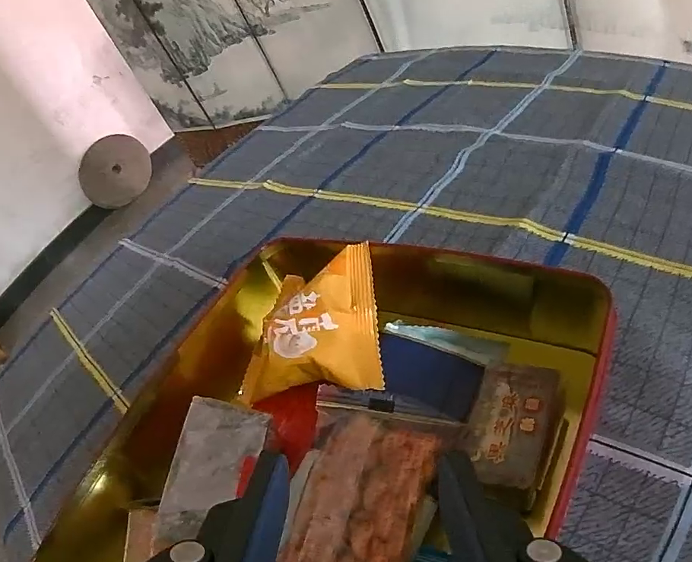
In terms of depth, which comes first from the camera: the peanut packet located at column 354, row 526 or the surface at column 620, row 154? the peanut packet located at column 354, row 526
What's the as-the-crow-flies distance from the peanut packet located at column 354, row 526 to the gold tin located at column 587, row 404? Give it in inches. roughly 3.1 inches
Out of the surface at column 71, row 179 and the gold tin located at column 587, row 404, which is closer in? the gold tin located at column 587, row 404
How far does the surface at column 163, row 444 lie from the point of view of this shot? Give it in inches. roughly 8.1 inches
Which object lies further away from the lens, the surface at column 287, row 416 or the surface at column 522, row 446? the surface at column 287, row 416
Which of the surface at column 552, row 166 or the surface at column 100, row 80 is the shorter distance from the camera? the surface at column 552, row 166
